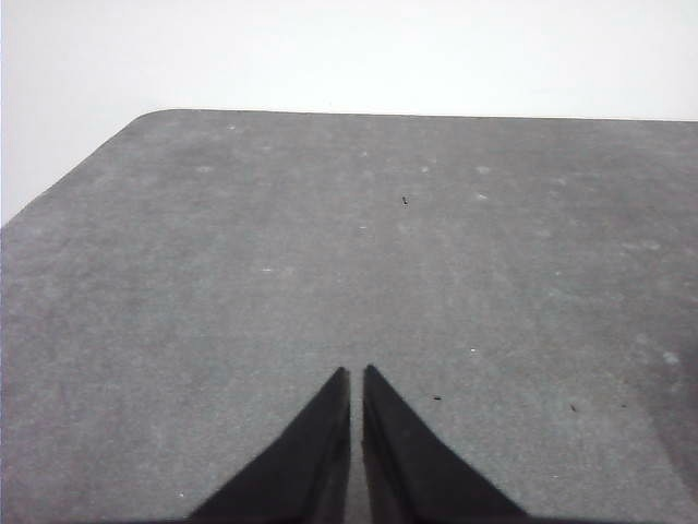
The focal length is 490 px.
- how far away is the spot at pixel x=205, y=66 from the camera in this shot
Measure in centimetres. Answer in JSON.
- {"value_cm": 67.0}
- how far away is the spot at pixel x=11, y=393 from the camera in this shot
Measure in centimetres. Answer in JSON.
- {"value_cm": 26.8}
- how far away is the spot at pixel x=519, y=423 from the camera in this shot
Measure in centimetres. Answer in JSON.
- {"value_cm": 26.0}
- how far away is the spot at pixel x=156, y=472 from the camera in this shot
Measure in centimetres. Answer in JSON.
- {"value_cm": 23.1}
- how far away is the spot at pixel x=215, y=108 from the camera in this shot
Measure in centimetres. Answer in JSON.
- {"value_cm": 70.4}
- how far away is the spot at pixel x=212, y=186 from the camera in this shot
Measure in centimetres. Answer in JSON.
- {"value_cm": 49.5}
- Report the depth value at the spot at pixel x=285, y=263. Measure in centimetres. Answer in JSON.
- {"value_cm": 38.1}
